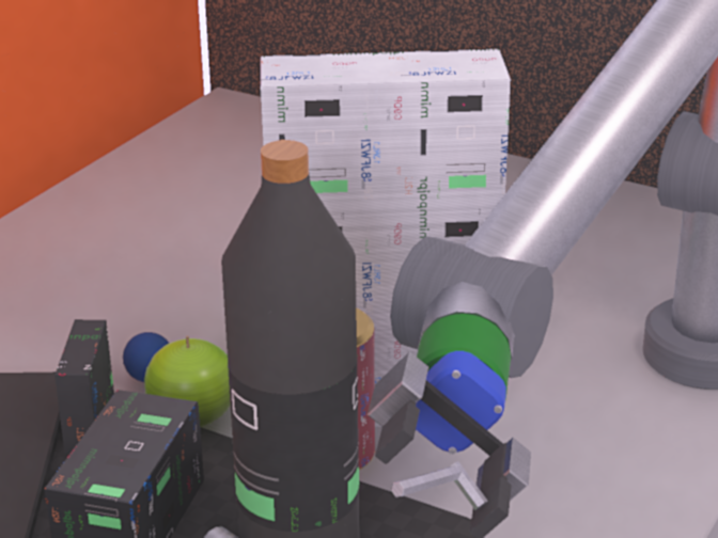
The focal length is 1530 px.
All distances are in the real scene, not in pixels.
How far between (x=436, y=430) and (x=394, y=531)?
0.683 feet

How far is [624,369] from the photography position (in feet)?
4.28

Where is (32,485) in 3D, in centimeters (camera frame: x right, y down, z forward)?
(-24.5, 16.3, 115.6)

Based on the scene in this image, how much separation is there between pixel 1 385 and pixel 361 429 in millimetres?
318

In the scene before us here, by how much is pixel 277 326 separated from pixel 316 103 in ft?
0.63

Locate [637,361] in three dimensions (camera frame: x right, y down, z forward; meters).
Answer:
(0.240, 0.080, 1.315)

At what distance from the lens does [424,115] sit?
110.1 cm

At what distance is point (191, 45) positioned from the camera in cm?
183.8

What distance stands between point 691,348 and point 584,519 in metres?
0.21

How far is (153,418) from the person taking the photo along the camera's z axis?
1.12m

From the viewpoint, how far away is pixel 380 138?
1108mm

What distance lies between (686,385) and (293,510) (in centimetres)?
39.8

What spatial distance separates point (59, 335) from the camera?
136.2cm

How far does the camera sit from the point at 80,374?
1.17 metres

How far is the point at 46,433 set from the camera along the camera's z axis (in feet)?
3.98

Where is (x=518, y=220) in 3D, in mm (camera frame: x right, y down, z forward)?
(110, -33, 1052)

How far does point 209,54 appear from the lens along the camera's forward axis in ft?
6.00
